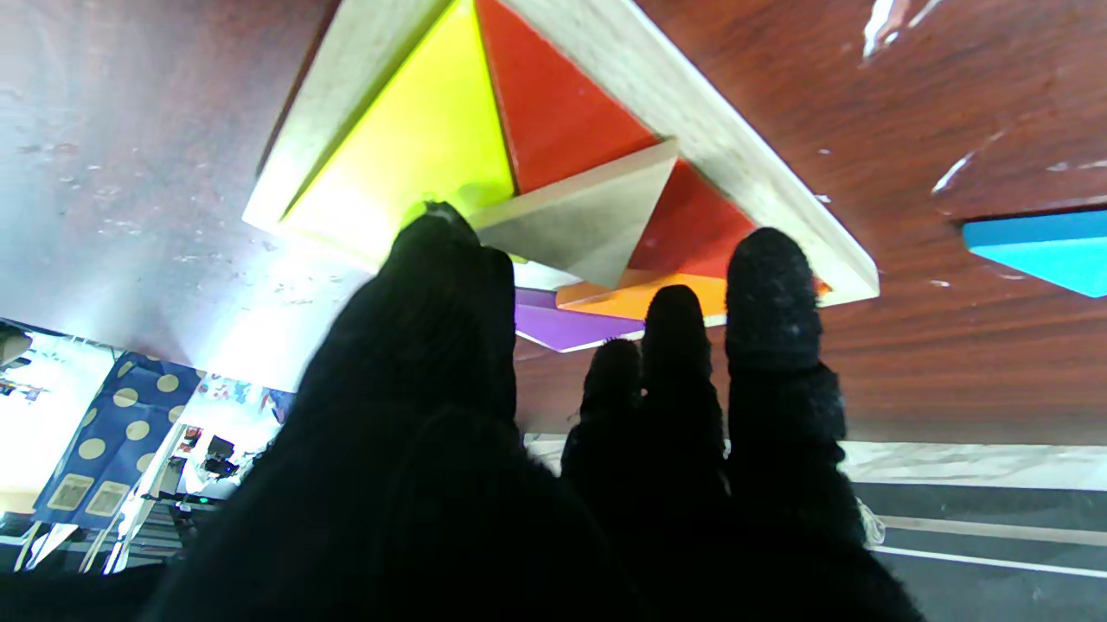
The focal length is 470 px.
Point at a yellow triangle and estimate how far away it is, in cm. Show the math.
Location: (420, 149)
Opposite edges: (370, 107), (494, 203)
Span in the image = sqrt((494 - 370)^2 + (203 - 107)^2) = 157 px
True span: about 3.8 cm
Depth = focal length * true span / span in the image = 470 * 3.8 / 157 = 11.4 cm
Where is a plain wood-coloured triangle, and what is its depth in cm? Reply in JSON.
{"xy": [571, 225], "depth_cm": 12.1}
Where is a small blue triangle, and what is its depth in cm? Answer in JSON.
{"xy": [1051, 244], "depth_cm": 11.7}
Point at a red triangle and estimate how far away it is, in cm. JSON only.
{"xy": [571, 128], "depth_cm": 10.2}
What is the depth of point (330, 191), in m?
0.138
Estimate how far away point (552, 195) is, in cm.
11.7
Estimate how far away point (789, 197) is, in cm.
11.9
